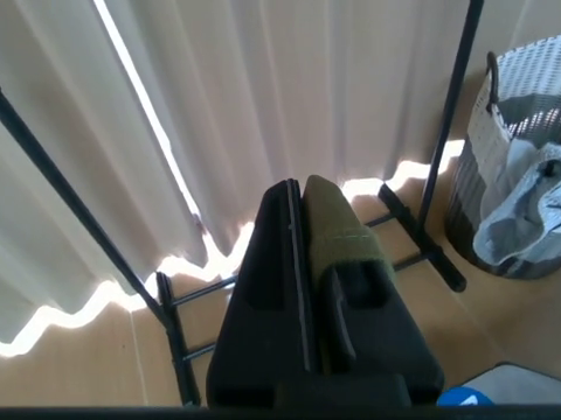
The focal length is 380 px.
- I'd like the distance from the camera to the spot at pixel (57,393). Say it as you would aloud.
- Ninety-nine centimetres
- The spot at pixel (95,313) or the spot at pixel (209,134): which one is farther away from the camera?
- The spot at pixel (95,313)
- whats closer to the camera the spot at pixel (399,232) or the spot at pixel (29,275)
- The spot at pixel (29,275)
- Tell me the distance between the camera and the spot at pixel (319,128). Say it as you would aloud.
- Ninety-four centimetres
- what is distance of the spot at pixel (119,106) to the camera
Say it as you would aloud.
- Seventy-four centimetres
- distance from the spot at pixel (119,106) to the spot at pixel (57,393)? Say it as you would aloud.
- Seventy-nine centimetres
